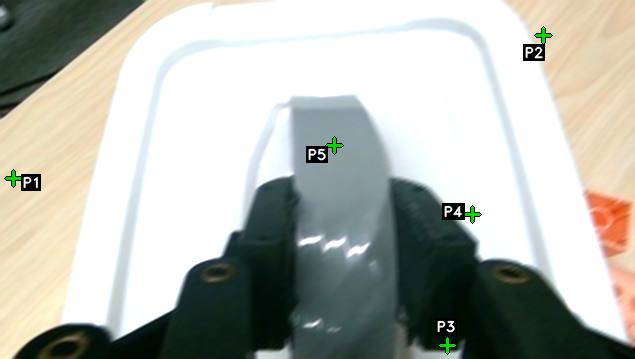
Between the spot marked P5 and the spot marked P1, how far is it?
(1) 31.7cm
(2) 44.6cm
1
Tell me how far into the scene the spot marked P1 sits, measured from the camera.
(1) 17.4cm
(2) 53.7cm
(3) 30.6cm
3
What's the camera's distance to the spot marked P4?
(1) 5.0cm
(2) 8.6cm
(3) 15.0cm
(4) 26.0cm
3
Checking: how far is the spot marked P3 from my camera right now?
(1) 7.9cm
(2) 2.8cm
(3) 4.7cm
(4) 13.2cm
1
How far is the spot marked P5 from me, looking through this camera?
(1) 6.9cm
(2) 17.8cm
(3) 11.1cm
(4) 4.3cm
3
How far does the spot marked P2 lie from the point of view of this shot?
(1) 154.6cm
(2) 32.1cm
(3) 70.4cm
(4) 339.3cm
2
